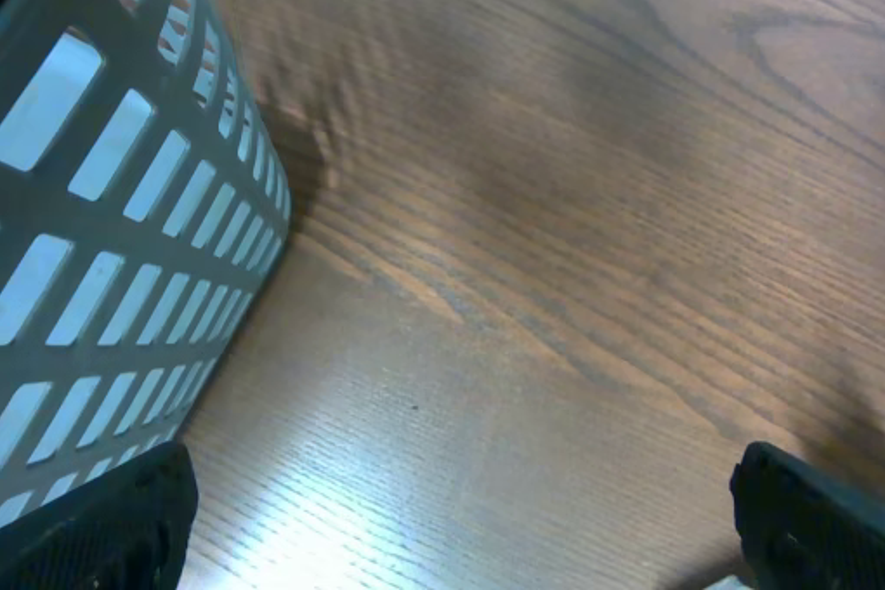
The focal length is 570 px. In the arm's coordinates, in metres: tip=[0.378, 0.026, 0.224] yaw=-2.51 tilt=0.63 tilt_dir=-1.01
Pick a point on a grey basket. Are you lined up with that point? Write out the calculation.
Grey basket: at (94, 193)
Spot straight below the gripper: (433, 406)
Gap right in the image ≈ -0.079 m
Gap up in the image ≈ 0.056 m
Image right, in the arm's axes = (cos(yaw), sin(yaw)) = (cos(-2.51), sin(-2.51)) = (-0.807, -0.590)
Image up, in the arm's axes = (-sin(yaw), cos(yaw)) = (0.590, -0.807)
Move = gap right * image right + gap up * image up = -0.079 * (-0.807, -0.590) + 0.056 * (0.590, -0.807) = (0.097, 0.001) m
Goal = tip + move = (0.378, 0.026) + (0.097, 0.001) = (0.475, 0.027) m
Length of the move = sqrt(0.097^2 + 0.001^2) = 0.097 m
Lined up (within 0.02 m)? 0.097 >= 0.02, so no
